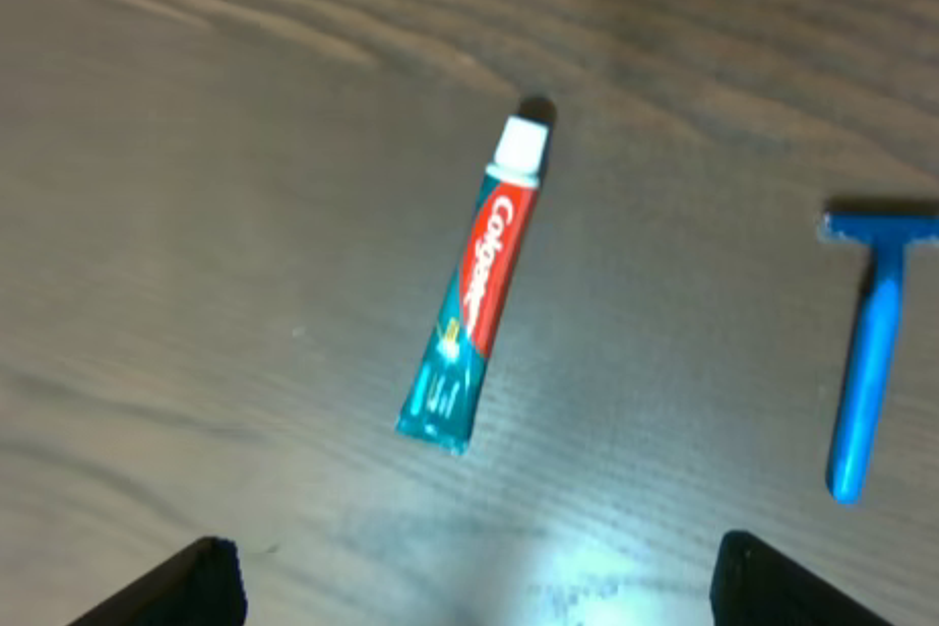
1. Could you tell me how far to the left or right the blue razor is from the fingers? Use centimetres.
15.4 right
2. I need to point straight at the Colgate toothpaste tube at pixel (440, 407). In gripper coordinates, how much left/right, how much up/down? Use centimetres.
0.9 left, 8.3 down
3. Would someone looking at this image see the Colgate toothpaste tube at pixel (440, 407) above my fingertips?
yes
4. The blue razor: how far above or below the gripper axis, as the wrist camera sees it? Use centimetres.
0.1 up
